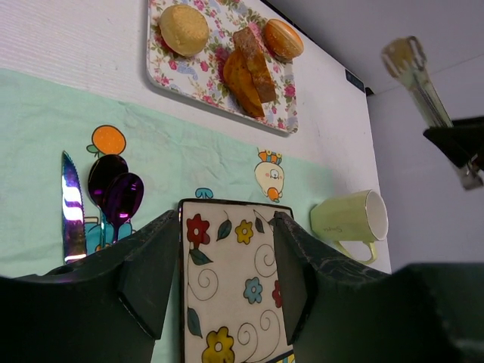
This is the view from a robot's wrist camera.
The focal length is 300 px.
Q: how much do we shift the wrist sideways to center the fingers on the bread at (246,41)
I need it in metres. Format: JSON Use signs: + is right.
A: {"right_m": 0.016}
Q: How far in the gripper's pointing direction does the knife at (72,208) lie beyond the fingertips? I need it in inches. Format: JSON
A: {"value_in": 3.0}
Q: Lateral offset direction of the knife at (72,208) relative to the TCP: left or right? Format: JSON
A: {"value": "left"}
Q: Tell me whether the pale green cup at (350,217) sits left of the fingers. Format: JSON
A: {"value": false}
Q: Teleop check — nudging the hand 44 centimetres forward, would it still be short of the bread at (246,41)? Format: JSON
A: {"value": false}
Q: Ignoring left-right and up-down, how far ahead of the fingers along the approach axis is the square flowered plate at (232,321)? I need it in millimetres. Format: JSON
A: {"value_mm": 20}
